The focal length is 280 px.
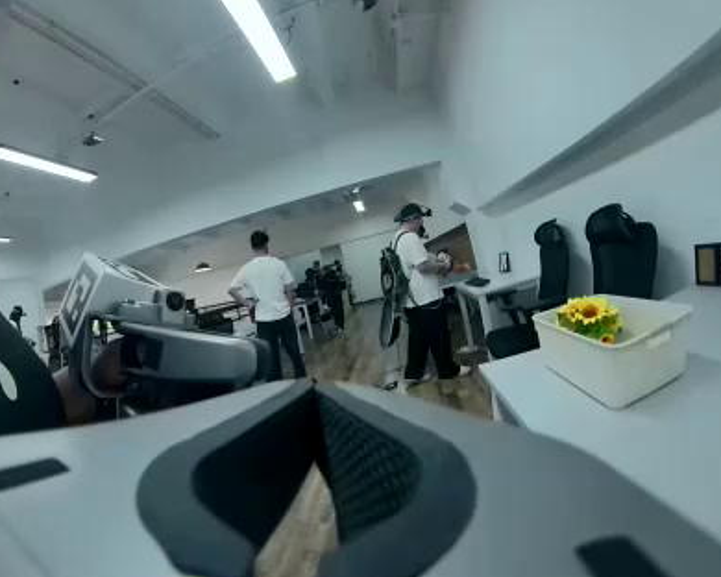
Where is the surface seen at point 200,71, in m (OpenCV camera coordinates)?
(-1.541, -2.123, 1.978)

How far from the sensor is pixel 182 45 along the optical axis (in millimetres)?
1585

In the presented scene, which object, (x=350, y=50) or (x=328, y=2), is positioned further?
(x=350, y=50)

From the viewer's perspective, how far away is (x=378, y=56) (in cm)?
239.6

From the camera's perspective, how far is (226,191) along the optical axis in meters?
3.21

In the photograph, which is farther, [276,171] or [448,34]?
[276,171]

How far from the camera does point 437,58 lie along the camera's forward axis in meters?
2.30

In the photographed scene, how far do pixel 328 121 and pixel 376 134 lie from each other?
62.1cm

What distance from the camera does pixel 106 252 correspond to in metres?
3.36

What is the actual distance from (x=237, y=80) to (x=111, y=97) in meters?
1.38

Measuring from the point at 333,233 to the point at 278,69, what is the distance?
11.088ft

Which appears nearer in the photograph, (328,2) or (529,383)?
(529,383)

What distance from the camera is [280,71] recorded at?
5.784ft

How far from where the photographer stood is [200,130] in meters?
2.88

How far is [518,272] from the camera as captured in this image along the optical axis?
259.8 centimetres

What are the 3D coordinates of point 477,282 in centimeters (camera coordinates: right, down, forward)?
(108.9, -4.3, 254.9)

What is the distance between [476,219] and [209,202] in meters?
3.33
